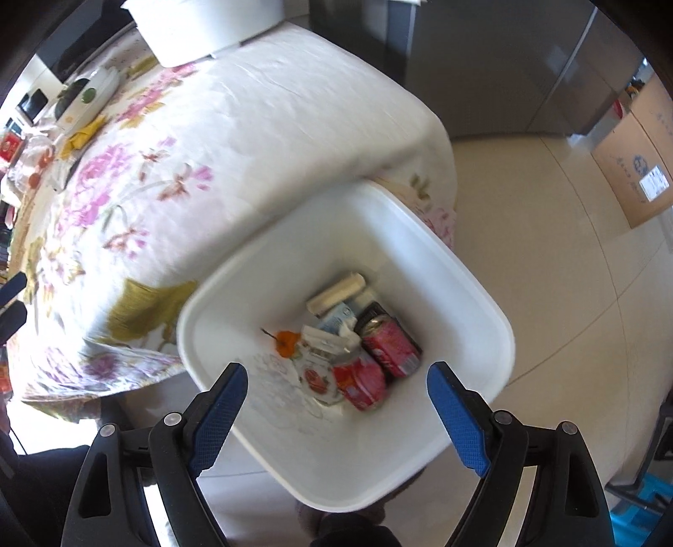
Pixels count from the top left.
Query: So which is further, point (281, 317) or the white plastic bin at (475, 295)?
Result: Looks like point (281, 317).
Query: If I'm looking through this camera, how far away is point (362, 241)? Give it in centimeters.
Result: That's 29.3 centimeters.
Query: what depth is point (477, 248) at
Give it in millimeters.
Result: About 450 millimeters from the camera.
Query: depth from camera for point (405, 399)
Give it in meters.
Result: Roughly 0.305 meters from the viewpoint.
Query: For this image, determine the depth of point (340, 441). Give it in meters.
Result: I'd say 0.292 meters.
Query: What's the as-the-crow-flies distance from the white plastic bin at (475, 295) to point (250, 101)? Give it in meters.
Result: The distance is about 0.254 meters.
